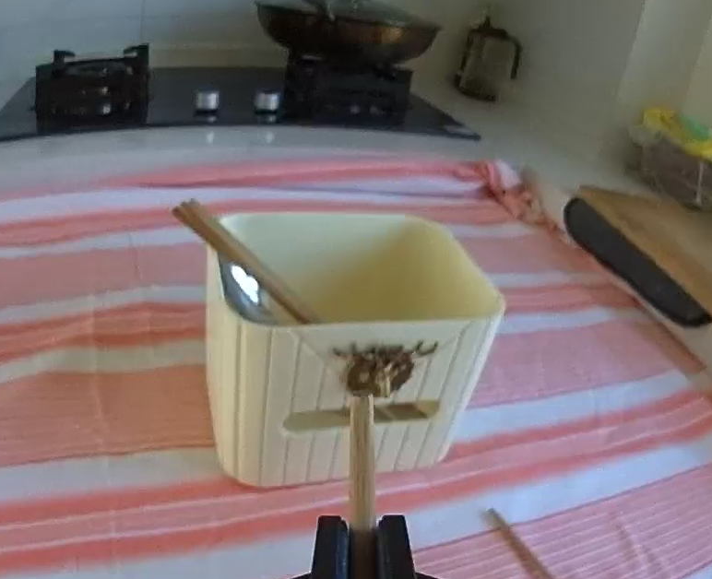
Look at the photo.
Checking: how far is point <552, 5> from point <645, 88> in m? 0.286 m
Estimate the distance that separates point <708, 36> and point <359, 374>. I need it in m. 1.063 m
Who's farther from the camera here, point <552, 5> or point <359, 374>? Point <552, 5>
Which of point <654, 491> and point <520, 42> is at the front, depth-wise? Point <654, 491>
